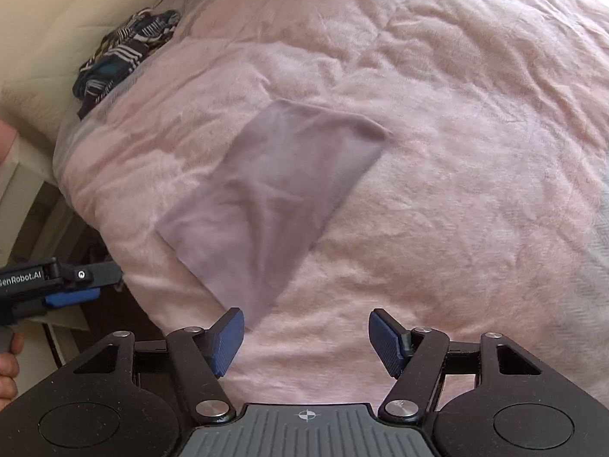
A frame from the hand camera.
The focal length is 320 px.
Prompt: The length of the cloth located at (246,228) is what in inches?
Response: Around 10.0 inches, longest side.

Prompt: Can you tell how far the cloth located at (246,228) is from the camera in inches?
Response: 13.7 inches.

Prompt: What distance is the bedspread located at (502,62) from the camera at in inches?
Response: Looks like 12.8 inches.

